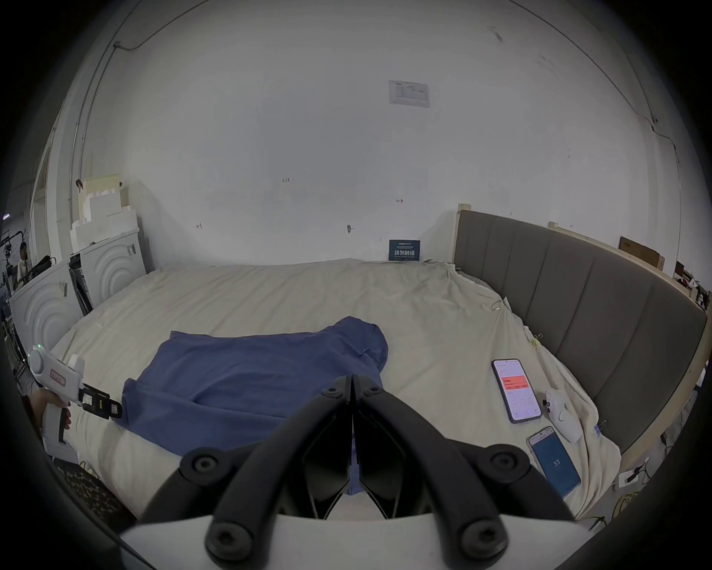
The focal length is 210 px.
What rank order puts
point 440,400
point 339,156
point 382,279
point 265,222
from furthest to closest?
1. point 265,222
2. point 339,156
3. point 382,279
4. point 440,400

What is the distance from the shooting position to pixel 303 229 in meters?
1.11

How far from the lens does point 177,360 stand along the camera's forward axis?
0.38m

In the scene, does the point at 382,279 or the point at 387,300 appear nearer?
the point at 387,300

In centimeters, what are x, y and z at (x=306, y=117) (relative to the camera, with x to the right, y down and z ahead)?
(-26.2, -88.9, 86.7)

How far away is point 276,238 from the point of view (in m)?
1.13

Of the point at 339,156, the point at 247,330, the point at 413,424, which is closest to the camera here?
the point at 413,424

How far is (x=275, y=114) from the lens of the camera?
0.85 m

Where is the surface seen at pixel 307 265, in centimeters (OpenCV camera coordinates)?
(-24.9, -10.2, 106.3)

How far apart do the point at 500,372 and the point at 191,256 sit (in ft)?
5.56

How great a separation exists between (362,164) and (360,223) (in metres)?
0.32

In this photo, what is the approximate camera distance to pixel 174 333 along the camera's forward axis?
47.4cm

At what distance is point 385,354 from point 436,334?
15.9cm

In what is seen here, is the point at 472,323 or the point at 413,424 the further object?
the point at 472,323

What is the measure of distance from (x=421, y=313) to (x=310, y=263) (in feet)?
2.30

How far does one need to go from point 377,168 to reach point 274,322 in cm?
89.5

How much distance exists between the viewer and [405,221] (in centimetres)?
109.5

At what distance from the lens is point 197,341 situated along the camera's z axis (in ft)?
1.48

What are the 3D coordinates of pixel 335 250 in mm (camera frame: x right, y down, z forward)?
(-116, -196, 1157)

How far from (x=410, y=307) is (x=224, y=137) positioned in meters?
1.34

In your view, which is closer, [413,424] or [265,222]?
[413,424]

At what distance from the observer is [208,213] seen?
105.6 centimetres

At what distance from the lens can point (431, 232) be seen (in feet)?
3.65
